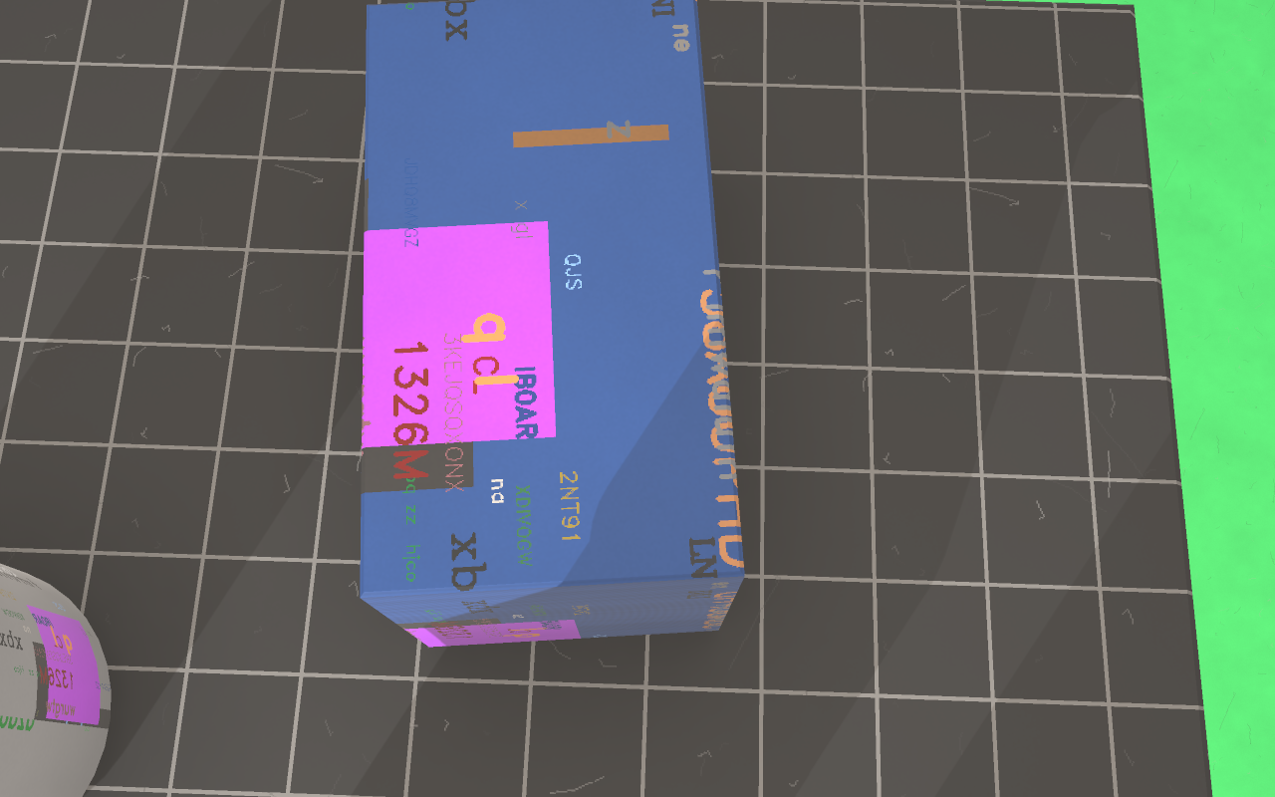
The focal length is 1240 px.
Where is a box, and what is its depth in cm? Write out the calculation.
Position in the image: (543, 325)
Edge pixels: (363, 323), (723, 323)
Size in the image = 723 - 363 = 360 px
Physical size ~ 6.3 cm
Distance = focal length * physical size / size in the image = 1240 * 6.3 / 360 = 21.7 cm
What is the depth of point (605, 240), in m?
0.223
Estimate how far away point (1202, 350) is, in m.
1.074
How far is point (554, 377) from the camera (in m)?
0.215
